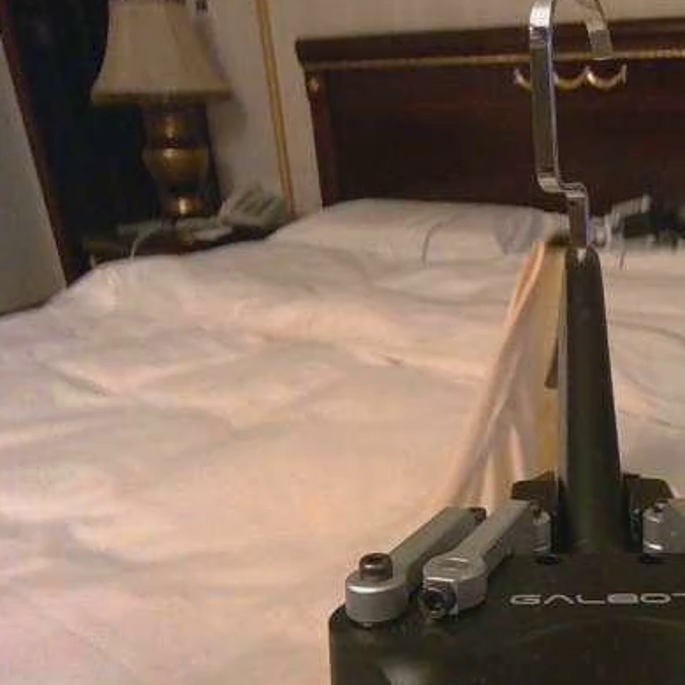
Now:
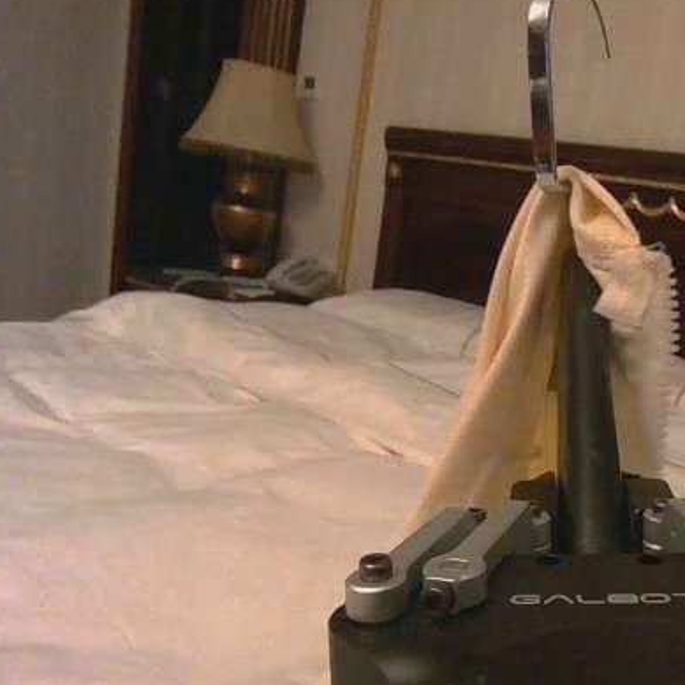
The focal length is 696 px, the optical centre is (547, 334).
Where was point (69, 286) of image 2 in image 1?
[18, 258]
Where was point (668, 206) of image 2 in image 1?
[584, 76]
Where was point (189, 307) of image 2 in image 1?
[171, 268]
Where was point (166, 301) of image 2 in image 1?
[146, 266]
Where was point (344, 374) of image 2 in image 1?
[332, 303]
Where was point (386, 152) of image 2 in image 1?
[301, 66]
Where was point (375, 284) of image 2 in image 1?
[324, 201]
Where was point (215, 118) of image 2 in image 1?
[119, 65]
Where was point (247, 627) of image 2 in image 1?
[334, 513]
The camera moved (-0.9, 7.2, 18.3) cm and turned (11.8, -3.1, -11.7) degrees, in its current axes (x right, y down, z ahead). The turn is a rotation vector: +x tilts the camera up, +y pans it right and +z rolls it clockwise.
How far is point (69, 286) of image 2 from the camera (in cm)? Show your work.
In image 1: (18, 258)
Lens distortion: too large to triangulate
Estimated depth ~ 327.7 cm
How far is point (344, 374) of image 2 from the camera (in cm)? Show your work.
In image 1: (332, 303)
Lens distortion: small
Without the rotation = (332, 303) rotated by (-11.8, 3.1, 11.7) degrees = (367, 407)
Parallax in y = 407 - 374 = 33 px
Pixels from centre = 407 - 334 = 73 px
Depth = (focal length * move down - pixels from centre * move ahead) / parallax = (696 * 7.2 - 73 * 18.3) / 33 = (5011.2 - 1335.9) / 33 = 3675.3 / 33 = 111.4 cm
